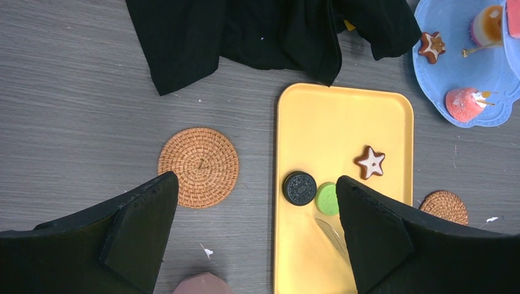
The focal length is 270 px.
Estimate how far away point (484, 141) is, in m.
0.46
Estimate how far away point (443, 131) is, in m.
0.44
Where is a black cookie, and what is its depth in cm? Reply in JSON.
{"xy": [300, 188], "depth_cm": 34.8}
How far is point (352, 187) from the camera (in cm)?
12.2
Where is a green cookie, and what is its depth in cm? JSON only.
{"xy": [327, 198], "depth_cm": 36.5}
